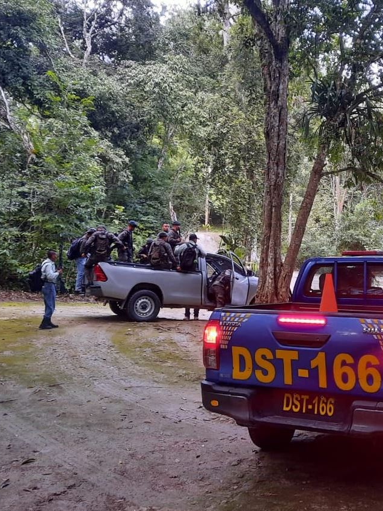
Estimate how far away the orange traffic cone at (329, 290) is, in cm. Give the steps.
Edges: (328, 273), (328, 312)
Actual span ≈ 36.3 cm
Span in the image = 312 - 273 = 39 px
Focal length ≈ 520 px
Distance = focal length · actual span / span in the image = 520 · 36.3 / 39 = 484.0 cm
